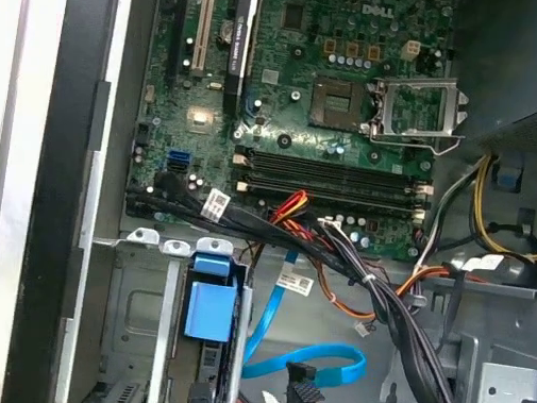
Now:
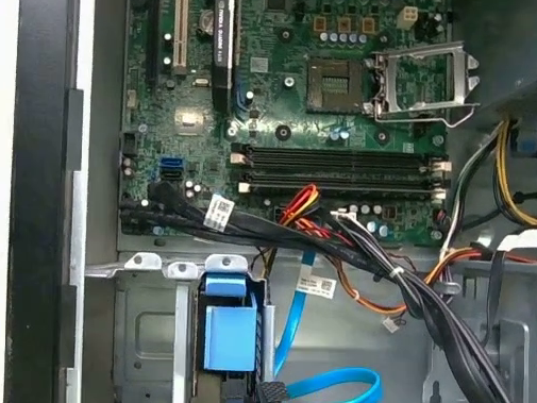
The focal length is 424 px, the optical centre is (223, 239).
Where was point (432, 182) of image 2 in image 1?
[414, 203]
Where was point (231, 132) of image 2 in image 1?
[237, 135]
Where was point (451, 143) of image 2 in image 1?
[437, 169]
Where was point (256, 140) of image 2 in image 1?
[259, 145]
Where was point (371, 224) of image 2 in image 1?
[354, 235]
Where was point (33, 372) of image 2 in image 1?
[39, 317]
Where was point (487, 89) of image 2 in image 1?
[472, 125]
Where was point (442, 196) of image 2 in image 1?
[421, 216]
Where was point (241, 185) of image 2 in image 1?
[240, 184]
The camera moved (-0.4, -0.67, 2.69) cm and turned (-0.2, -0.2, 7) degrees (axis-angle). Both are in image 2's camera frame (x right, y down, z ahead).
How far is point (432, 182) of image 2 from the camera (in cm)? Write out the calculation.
Match in image 1: (414, 203)
Lens distortion: small
With the camera's turn undone = (414, 203) rotated by (0.2, 0.2, -7) degrees = (410, 178)
Parallax in x = 410 - 432 = -22 px
Pixels from centre = 410 - 223 = 187 px
Depth = (focal length * move right - pixels from centre * move ahead) / parallax = (424 * (-0.4) - 187 * 2.69) / (-22) = (-169.6 - 503.03) / (-22) = -672.63 / (-22) = 30.6 cm
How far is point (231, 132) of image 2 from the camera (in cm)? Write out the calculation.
Match in image 1: (237, 135)
Lens distortion: small
With the camera's turn undone = (237, 135) rotated by (0.2, 0.2, -7) degrees = (226, 132)
Parallax in x = 226 - 231 = -5 px, too small to triangulate
Depth by eye ≈ 31.5 cm
